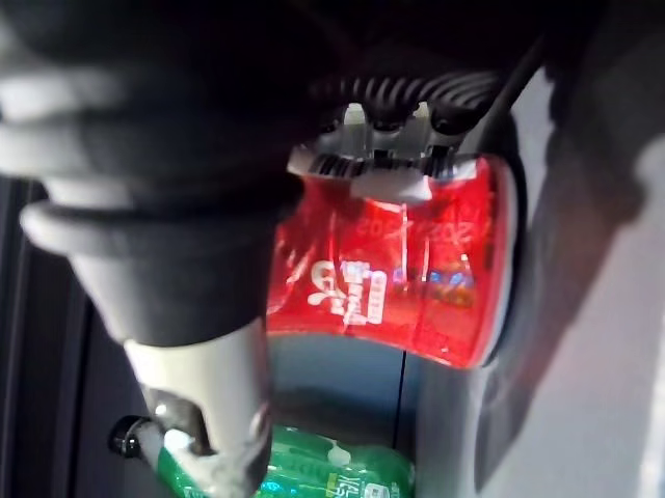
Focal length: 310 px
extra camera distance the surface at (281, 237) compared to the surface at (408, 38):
1.2 inches
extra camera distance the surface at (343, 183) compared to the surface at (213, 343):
1.2 inches
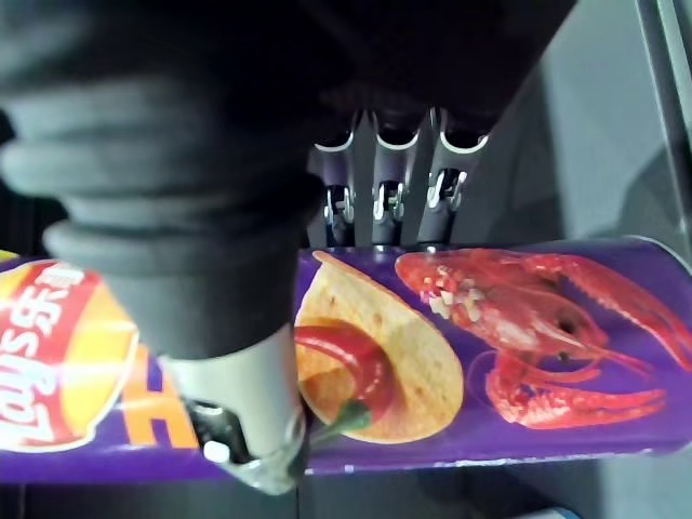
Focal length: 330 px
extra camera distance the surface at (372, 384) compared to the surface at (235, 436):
0.9 inches
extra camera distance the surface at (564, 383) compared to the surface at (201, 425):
1.0 inches
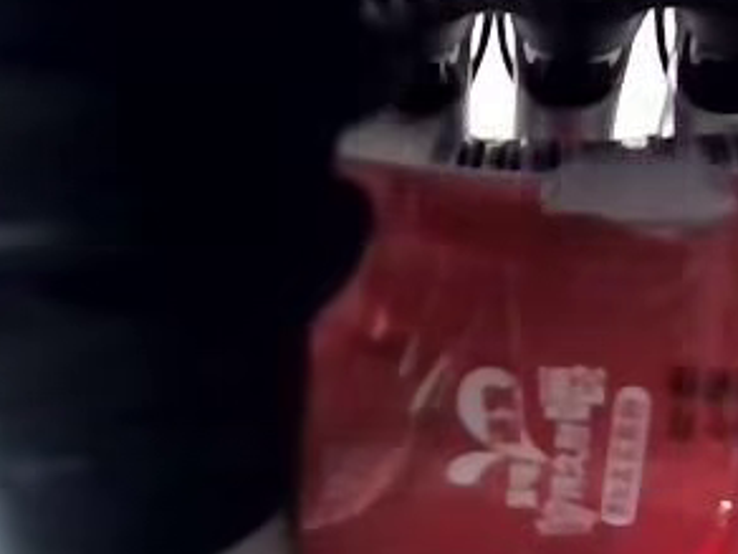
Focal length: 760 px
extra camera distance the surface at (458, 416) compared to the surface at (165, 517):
1.0 inches
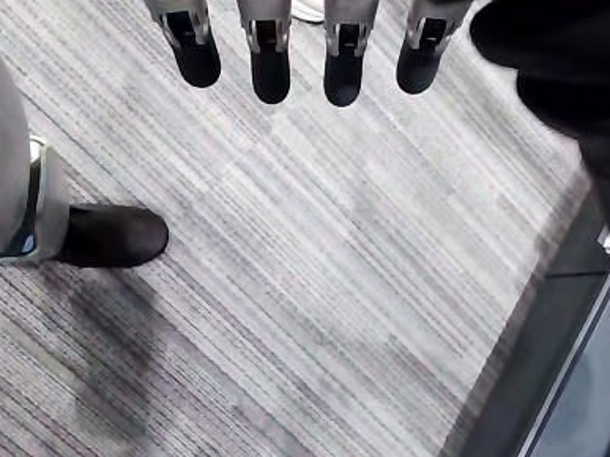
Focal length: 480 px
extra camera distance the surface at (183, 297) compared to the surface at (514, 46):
19.6 inches
